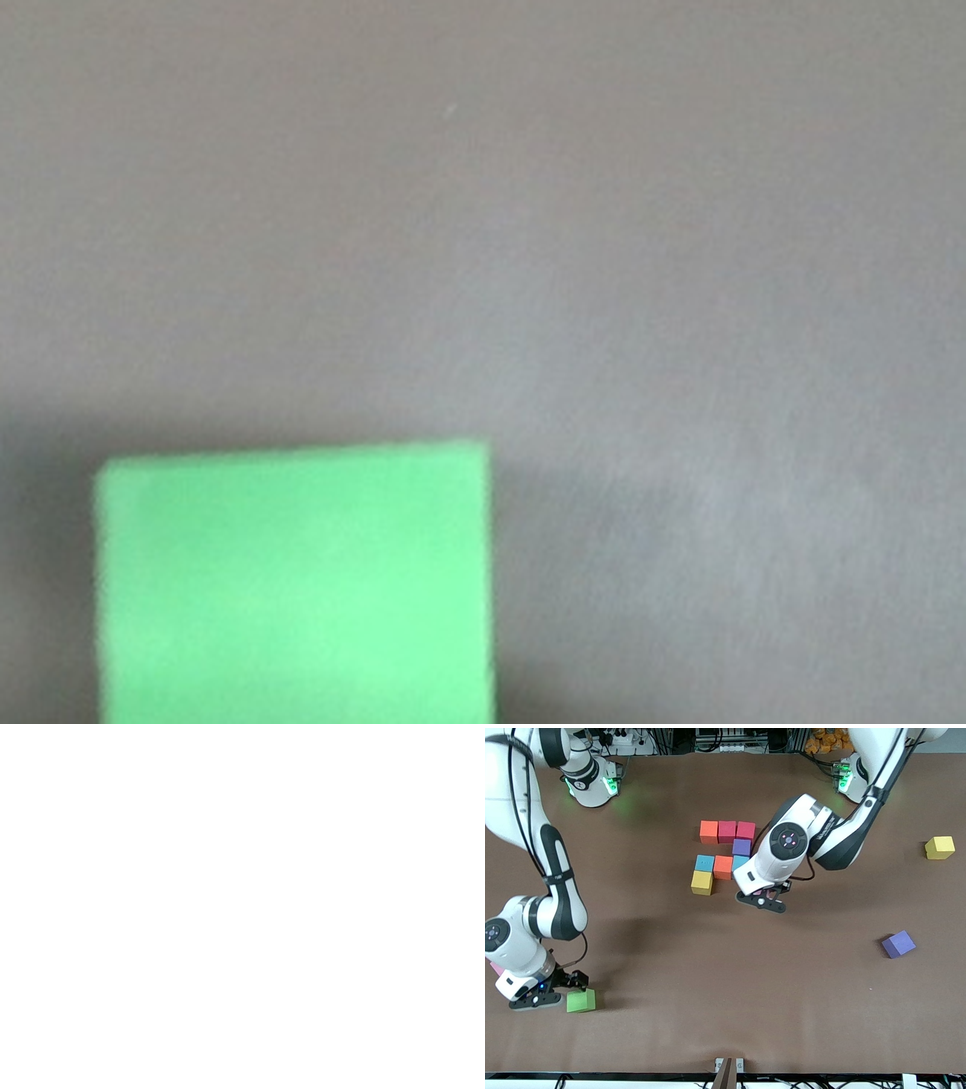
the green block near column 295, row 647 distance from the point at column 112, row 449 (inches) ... 3.3
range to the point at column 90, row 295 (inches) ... 9.3
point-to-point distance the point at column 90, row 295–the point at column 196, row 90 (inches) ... 2.0
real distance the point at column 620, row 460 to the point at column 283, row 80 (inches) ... 4.3
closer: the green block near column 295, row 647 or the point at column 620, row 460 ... green block near column 295, row 647
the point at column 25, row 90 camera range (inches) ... 9.5
